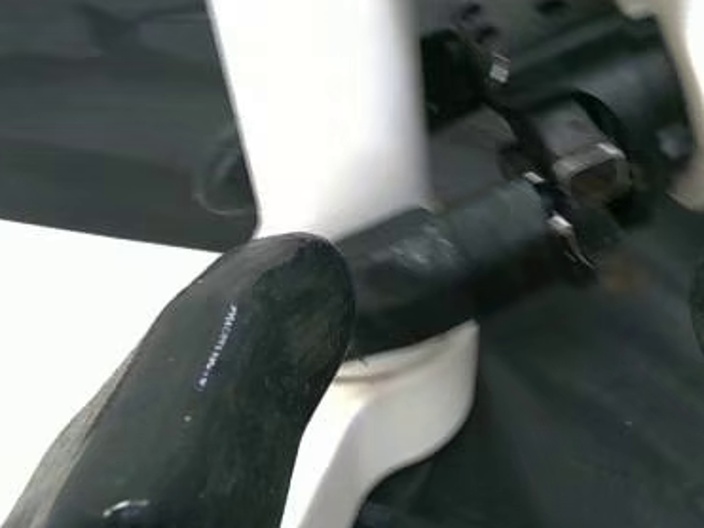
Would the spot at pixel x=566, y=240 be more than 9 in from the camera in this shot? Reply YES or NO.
NO
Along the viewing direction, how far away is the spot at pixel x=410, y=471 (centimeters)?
That's 22.6 cm.
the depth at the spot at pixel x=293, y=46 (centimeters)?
It's roughly 13.5 cm from the lens.
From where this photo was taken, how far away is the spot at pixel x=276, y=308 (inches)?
Estimated at 3.2 in.
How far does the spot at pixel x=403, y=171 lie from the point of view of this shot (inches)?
Roughly 5.9 in from the viewpoint.
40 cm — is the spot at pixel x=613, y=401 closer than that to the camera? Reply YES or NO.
YES
